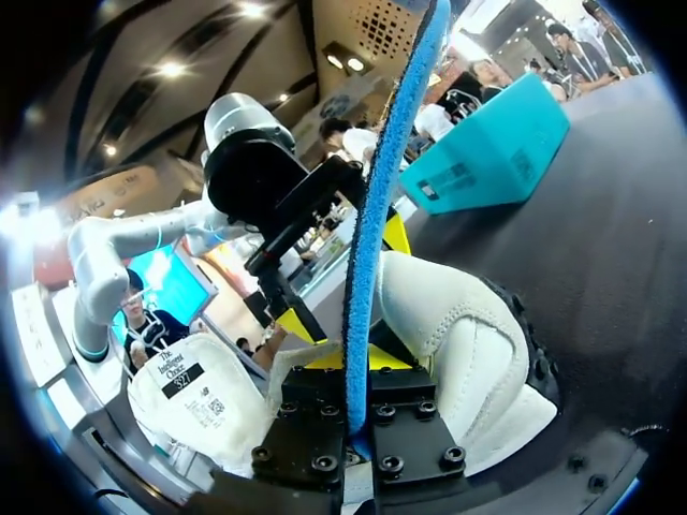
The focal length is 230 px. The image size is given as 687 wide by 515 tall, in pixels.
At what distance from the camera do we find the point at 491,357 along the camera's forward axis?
0.07 meters

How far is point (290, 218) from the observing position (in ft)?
0.60

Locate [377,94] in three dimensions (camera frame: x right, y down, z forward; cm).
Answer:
(51.4, -473.5, 502.8)

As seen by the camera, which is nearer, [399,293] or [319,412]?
[319,412]

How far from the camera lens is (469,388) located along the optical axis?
7.2 centimetres

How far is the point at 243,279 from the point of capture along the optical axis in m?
4.48

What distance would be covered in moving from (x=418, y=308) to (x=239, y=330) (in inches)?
162.93

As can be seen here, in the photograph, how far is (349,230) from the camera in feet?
4.46

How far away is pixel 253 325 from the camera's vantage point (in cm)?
378.3

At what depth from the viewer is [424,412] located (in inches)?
2.42

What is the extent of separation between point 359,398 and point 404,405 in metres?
0.02

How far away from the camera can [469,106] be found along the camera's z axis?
4399 millimetres

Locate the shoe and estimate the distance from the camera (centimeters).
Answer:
(462,344), 7.7 centimeters

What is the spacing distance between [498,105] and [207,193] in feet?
1.21

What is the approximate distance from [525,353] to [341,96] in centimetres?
715.1

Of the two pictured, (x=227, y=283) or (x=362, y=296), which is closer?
(x=362, y=296)

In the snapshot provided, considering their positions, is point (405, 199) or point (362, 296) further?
point (405, 199)

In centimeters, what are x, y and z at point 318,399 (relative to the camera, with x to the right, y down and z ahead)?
(-1.5, 5.0, 7.1)
